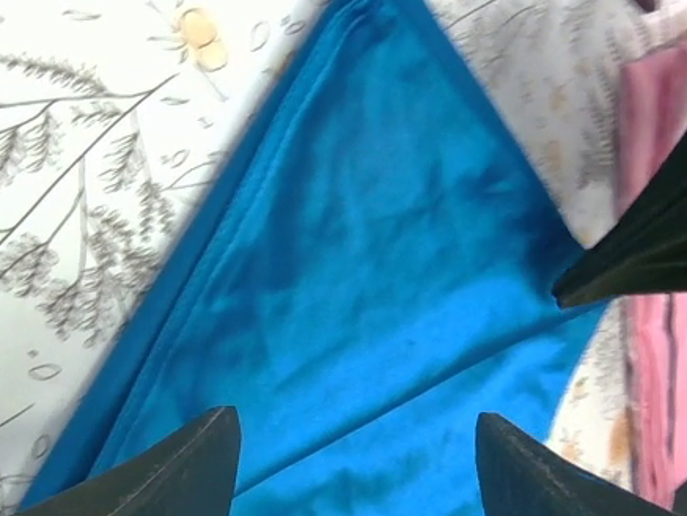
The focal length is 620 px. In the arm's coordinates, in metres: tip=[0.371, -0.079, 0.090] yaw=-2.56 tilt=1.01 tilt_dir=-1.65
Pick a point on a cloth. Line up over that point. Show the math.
Cloth: at (352, 296)
Spot straight below the gripper: (208, 382)
Error right in the picture ≈ 0.061 m
Error up in the picture ≈ 0.025 m
Picture right, in the arm's axes = (cos(yaw), sin(yaw)) = (cos(-2.56), sin(-2.56)) = (-0.836, -0.549)
Picture up, in the arm's axes = (-sin(yaw), cos(yaw)) = (0.549, -0.836)
Move = error right × picture right + error up × picture up = 0.061 × (-0.836, -0.549) + 0.025 × (0.549, -0.836) = (-0.037, -0.054) m
New position = tip + move = (0.371, -0.079) + (-0.037, -0.054) = (0.334, -0.133) m
Distance to move = √((-0.037)² + (-0.054)²) = 0.065 m
Lined up already (within 0.02 m)? 0.065 ≥ 0.02, so no
